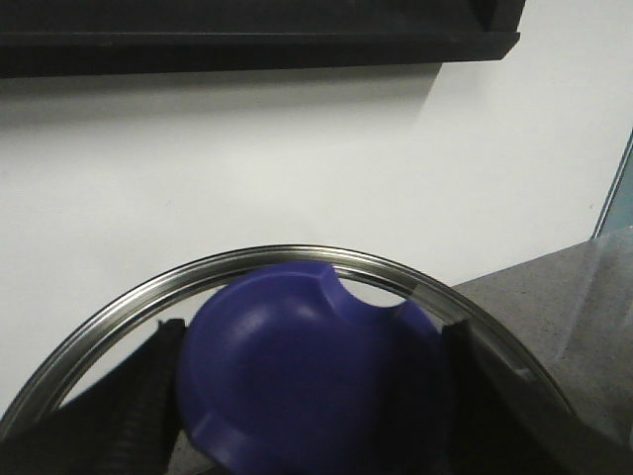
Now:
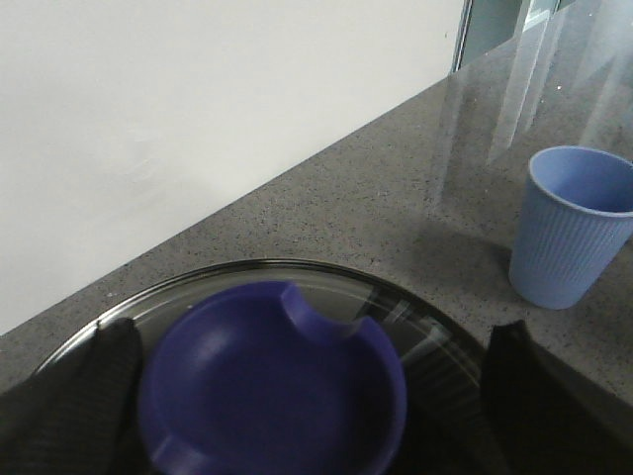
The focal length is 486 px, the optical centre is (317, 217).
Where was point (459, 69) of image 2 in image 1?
[599, 237]
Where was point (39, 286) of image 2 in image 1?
hidden
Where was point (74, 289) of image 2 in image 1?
hidden
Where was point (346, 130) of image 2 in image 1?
[485, 270]
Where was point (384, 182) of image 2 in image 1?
[514, 325]
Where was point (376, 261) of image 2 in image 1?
hidden
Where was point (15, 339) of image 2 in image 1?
hidden
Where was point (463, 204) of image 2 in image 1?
[588, 363]
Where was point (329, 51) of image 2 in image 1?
[484, 208]
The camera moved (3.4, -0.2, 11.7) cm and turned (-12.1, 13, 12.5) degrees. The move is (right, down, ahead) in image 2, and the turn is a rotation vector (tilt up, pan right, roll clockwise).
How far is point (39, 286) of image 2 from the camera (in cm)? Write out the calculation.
In image 1: hidden, so can't triangulate
Depth ≈ 36.1 cm
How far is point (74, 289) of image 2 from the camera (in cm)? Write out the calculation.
In image 1: hidden, so can't triangulate
Depth ≈ 38.6 cm
